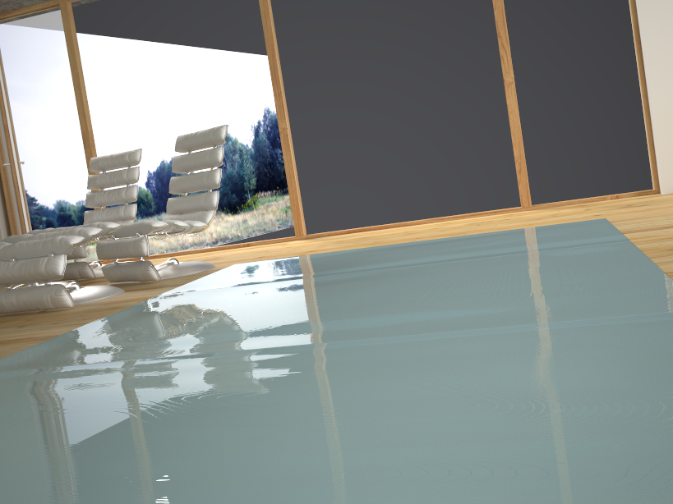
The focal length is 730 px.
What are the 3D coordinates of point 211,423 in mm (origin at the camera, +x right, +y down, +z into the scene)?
(-274, 377, 1623)

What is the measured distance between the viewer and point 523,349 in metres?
1.83

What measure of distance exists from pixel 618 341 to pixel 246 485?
998 millimetres

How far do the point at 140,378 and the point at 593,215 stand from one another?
3377 mm

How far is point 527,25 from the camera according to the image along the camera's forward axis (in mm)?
5515

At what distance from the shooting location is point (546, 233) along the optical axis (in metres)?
4.07

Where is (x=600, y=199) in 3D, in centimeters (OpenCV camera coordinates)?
(201, -41, 555)

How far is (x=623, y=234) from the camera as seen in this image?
11.8 feet

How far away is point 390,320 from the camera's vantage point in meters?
2.41

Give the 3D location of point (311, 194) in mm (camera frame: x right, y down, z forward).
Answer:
(-215, -491, 6145)

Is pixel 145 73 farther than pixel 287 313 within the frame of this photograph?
Yes

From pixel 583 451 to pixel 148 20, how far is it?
5986mm

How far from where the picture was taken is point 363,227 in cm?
607

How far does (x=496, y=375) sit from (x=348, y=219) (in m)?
4.48

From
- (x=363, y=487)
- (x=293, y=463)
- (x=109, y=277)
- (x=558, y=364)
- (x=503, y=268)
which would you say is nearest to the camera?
(x=363, y=487)

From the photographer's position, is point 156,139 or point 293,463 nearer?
point 293,463

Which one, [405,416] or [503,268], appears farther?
[503,268]

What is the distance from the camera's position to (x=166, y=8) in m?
6.24

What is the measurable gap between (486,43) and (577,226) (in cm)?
206

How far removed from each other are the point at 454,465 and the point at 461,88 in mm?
4851

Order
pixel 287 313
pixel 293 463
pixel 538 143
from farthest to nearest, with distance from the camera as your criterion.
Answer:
pixel 538 143
pixel 287 313
pixel 293 463

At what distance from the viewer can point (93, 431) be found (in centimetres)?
170

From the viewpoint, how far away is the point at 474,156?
5.76m
